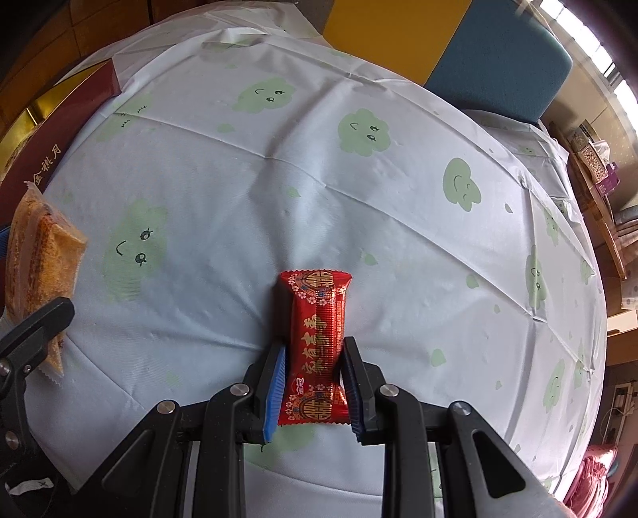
- I need to know: is the surface at (121, 181) nearer the camera than the surface at (231, 99) is? Format: JSON
- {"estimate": true}
- I need to know: is the red wrapped snack near (317, 338) nearer the camera than the surface at (312, 165) is? Format: JSON
- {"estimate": true}
- I need to know: is the surface at (502, 337) nearer the camera than the surface at (450, 137) is? Format: JSON
- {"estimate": true}
- I need to know: is the surface at (202, 199) nearer the camera than the surface at (165, 308) is? Format: JSON
- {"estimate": false}
